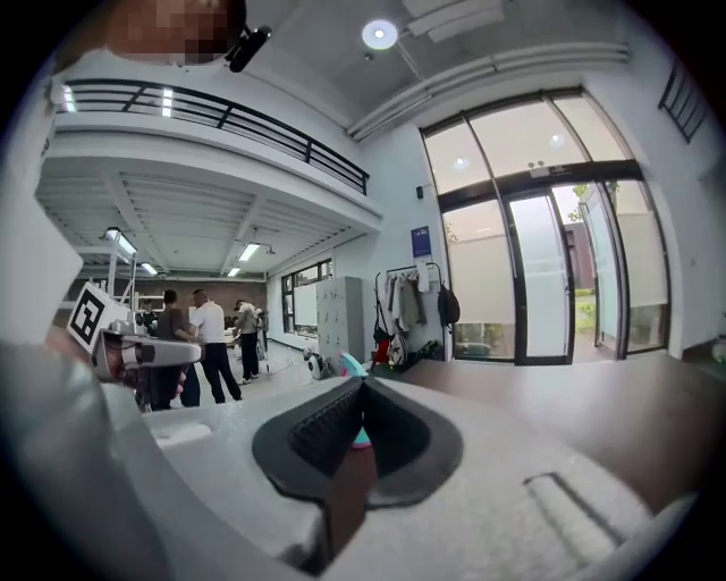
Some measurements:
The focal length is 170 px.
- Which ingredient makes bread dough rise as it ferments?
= Yeast
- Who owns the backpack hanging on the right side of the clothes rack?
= I can't tell from the photo who owns it.
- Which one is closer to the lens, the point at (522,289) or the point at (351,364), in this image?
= point at (351,364)
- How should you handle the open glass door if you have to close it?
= Push it slowly by its frame, making sure nobody is in the way and the glass isn't knocked.
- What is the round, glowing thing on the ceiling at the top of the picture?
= A ceiling light
